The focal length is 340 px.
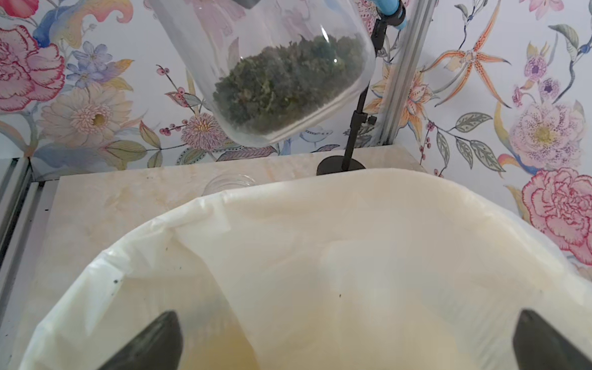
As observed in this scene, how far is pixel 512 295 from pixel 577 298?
37 millimetres

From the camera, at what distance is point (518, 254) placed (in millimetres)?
197

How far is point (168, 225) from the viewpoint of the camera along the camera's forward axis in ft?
0.570

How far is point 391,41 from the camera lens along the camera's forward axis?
72.8 cm

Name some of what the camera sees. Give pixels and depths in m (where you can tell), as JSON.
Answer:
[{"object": "cream bin", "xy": [346, 189], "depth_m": 0.222}, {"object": "squat clear jar", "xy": [251, 25]}]

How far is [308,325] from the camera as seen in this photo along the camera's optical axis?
26.4 cm

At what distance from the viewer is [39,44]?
1.823ft

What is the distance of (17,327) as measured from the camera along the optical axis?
1.513 feet

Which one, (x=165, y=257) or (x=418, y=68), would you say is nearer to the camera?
(x=165, y=257)

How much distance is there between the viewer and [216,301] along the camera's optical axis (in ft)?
0.704

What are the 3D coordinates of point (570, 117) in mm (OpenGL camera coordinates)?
(425, 96, -456)

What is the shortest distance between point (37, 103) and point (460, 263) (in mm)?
675

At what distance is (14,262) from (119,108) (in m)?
0.261

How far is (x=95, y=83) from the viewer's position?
614 millimetres

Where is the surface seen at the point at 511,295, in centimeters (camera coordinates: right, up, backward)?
(13.9, -6.6, -20.6)

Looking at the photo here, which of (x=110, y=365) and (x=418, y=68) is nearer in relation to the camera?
(x=110, y=365)

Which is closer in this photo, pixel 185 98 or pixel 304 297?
pixel 304 297

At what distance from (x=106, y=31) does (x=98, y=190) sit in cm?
24.3
